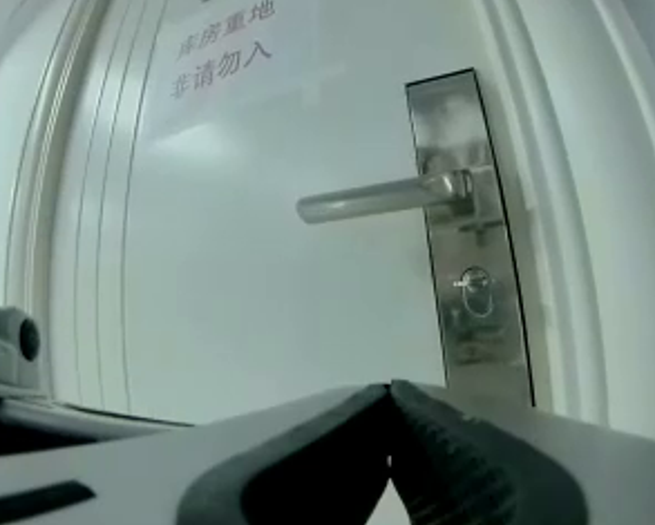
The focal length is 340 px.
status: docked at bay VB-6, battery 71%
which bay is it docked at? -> It's docked at bay VB-6.
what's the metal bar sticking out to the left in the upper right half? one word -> Handle
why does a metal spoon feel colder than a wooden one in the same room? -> Metal conducts heat away from your hand faster than wood does.
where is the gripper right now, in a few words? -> In front of a closed white door
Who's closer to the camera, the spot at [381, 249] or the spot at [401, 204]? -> the spot at [401, 204]
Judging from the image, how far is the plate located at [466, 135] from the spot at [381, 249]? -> about 12.5 cm
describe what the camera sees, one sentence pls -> A dark-tipped gripper points at a white door with a silver handle and lock plate, and a paper sign with Chinese text is stuck near the top.
